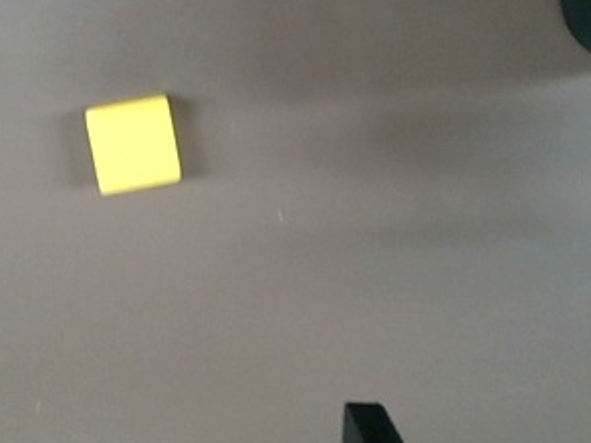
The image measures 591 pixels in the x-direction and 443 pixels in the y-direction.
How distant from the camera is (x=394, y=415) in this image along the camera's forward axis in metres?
0.575

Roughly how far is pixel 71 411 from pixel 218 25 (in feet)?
0.923

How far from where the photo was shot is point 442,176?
1.779ft

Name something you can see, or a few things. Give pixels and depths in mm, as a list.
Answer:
- yellow block (134,145): 452 mm

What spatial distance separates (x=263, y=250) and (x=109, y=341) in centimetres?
12.1

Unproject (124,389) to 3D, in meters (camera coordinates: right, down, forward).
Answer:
(-0.118, 0.115, 0.537)

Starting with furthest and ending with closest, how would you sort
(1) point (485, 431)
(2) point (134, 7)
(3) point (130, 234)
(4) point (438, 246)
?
(1) point (485, 431), (4) point (438, 246), (3) point (130, 234), (2) point (134, 7)

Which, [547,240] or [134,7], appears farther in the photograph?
[547,240]

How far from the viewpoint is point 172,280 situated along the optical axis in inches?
20.71

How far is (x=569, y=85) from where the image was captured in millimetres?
543

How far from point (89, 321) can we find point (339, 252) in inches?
6.88

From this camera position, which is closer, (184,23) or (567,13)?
(184,23)

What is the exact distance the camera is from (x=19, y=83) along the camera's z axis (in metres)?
0.479

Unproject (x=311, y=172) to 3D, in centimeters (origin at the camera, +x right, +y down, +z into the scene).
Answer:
(1.0, -3.3, 52.6)

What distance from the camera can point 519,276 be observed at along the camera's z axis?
567 mm

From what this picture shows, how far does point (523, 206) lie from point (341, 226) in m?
0.124

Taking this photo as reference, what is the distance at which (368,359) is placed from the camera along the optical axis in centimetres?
56.2

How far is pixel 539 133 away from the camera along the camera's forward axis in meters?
0.547
